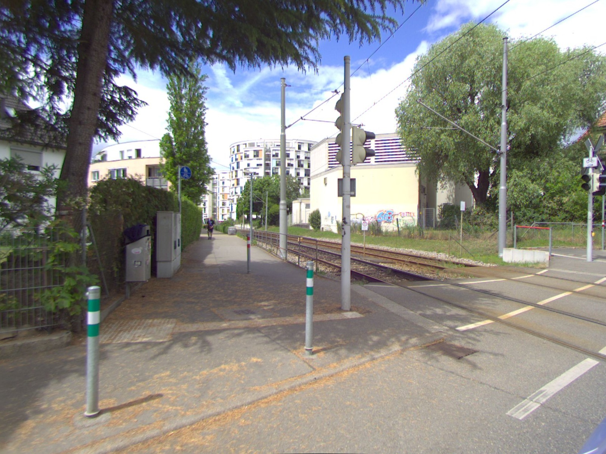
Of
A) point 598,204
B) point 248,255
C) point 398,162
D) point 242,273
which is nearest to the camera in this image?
point 242,273

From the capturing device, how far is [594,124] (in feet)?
98.9

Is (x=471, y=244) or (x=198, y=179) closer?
(x=471, y=244)

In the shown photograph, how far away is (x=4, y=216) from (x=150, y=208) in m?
3.59

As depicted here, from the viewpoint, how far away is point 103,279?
5500 mm

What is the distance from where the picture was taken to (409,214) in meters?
37.8

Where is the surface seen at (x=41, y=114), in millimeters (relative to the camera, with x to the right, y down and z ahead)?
(-5059, -2114, 7542)

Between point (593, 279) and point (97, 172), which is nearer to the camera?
point (593, 279)

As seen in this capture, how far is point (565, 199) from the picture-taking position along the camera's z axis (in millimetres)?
24876

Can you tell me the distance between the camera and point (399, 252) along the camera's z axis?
19.2 meters

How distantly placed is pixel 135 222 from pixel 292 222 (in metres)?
57.8

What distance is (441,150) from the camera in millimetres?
29742

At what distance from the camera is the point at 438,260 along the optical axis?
15382 millimetres

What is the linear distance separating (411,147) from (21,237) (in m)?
30.8

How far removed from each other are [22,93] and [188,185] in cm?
3678

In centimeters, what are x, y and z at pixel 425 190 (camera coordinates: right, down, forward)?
(1388, -396, 4160)

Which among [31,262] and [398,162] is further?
[398,162]

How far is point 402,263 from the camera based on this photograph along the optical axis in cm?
1471

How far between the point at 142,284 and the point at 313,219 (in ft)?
136

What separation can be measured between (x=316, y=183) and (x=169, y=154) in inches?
729

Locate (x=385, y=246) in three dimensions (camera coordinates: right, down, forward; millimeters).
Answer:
(5289, 1203, 23722)

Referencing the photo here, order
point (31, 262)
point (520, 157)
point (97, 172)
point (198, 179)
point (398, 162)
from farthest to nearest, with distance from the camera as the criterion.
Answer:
point (97, 172), point (198, 179), point (398, 162), point (520, 157), point (31, 262)

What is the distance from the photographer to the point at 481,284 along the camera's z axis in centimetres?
867
